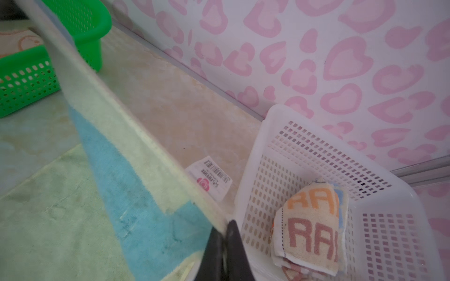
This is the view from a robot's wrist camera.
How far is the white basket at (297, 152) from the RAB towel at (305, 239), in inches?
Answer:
Approx. 6.4 inches.
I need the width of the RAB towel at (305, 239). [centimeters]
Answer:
Approx. 10.6 centimeters.
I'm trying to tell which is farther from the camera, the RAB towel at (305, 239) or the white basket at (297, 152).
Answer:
The white basket.
